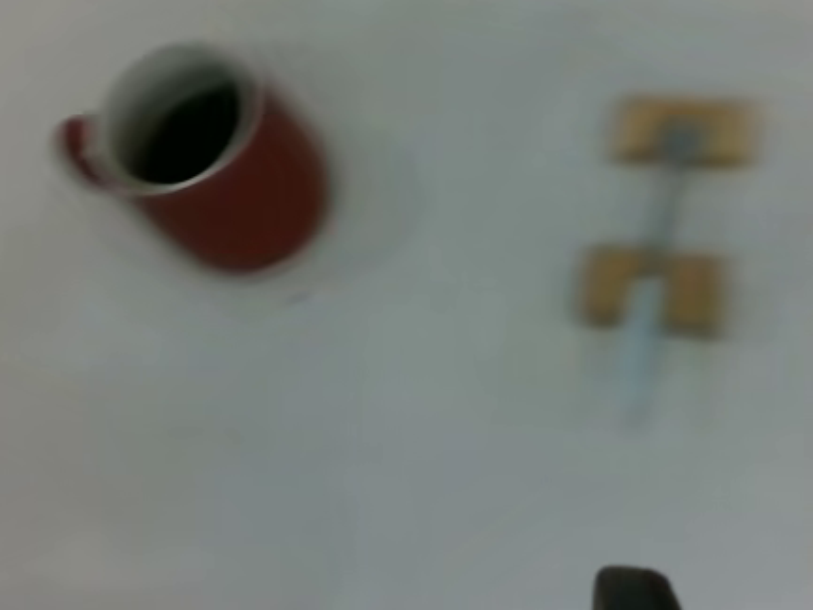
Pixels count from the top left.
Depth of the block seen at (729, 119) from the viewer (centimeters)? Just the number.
53.1
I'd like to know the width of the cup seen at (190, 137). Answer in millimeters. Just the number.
80
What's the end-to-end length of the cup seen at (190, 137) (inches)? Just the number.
4.5
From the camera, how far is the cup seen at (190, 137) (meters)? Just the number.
0.548
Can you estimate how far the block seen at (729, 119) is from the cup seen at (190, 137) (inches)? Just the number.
10.0
